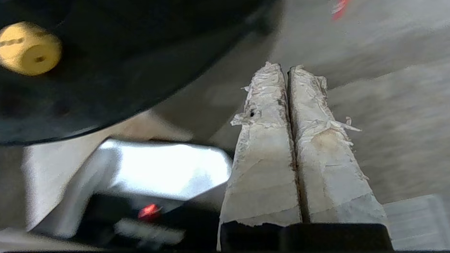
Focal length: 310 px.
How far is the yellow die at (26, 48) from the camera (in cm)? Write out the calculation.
True size ≈ 6.5 cm
Opposite edges: (15, 71), (38, 26)
Size in pixels = √((38 − 15)² + (71 − 26)²) = 51 px
Distance = focal length × true size ÷ size in pixels = 310 × 6.5 ÷ 51 = 39.5 cm
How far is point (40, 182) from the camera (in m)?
0.944
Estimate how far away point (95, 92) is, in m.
0.400
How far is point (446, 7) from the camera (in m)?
0.707
